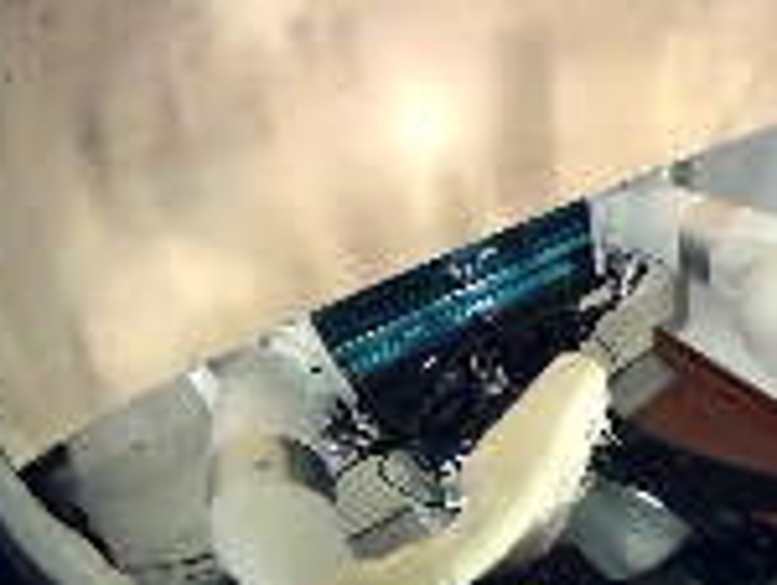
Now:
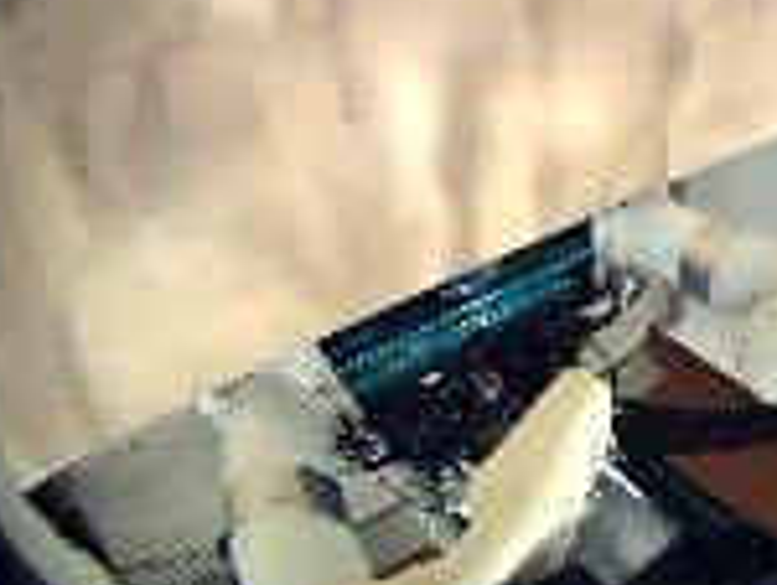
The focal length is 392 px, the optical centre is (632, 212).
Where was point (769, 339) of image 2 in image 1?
[773, 321]
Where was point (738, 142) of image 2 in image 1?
[738, 127]
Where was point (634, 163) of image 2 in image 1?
[634, 146]
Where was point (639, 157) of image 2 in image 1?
[639, 141]
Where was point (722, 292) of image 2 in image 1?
[722, 267]
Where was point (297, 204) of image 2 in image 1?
[298, 178]
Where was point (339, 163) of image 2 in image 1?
[340, 138]
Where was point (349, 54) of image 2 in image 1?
[352, 33]
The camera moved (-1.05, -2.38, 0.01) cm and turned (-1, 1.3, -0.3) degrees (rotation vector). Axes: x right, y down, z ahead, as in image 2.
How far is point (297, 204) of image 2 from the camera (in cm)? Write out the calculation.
Same point in image 1: (298, 178)
Lens distortion: too large to triangulate
Estimated depth ≈ 21.5 cm
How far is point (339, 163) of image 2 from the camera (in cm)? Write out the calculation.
Same point in image 1: (340, 138)
Lens distortion: too large to triangulate
Estimated depth ≈ 22.9 cm
